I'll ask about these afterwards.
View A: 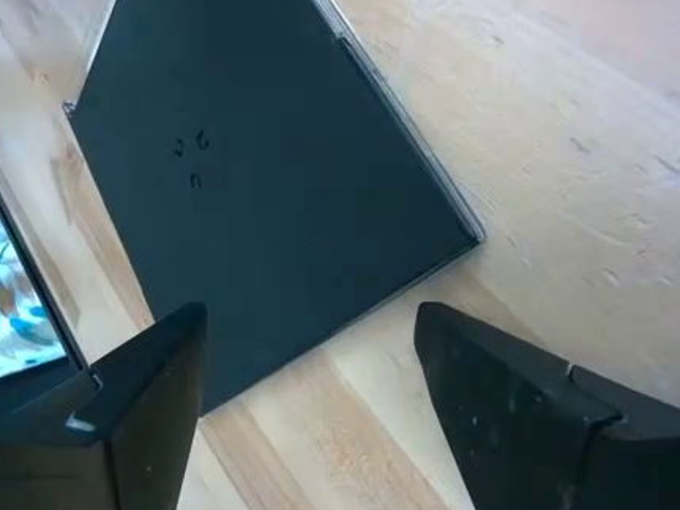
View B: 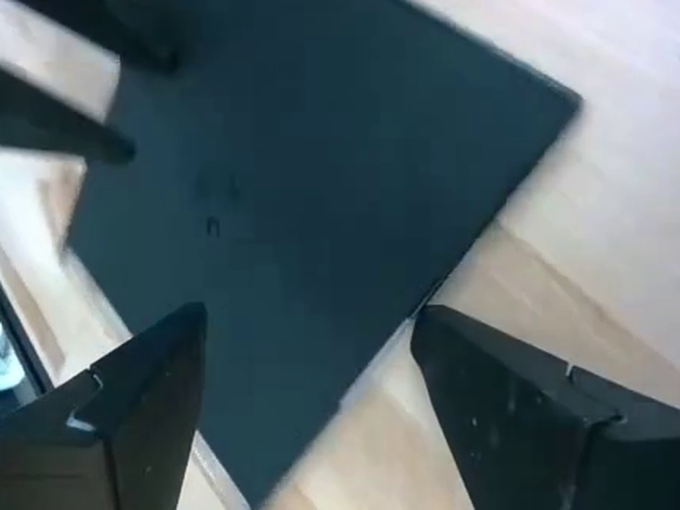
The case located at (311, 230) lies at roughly 11.7 cm from the camera.
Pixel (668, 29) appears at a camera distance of 8.1 cm.
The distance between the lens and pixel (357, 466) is 11.8 cm.
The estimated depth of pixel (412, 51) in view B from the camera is 9.9 cm.
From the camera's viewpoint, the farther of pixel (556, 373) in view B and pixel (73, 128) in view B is pixel (73, 128) in view B.
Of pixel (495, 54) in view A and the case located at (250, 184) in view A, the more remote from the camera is the case located at (250, 184) in view A.
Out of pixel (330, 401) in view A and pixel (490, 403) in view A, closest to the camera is pixel (490, 403) in view A.
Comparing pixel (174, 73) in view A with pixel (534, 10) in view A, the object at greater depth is pixel (174, 73) in view A.
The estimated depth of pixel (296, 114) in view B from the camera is 11.6 cm.
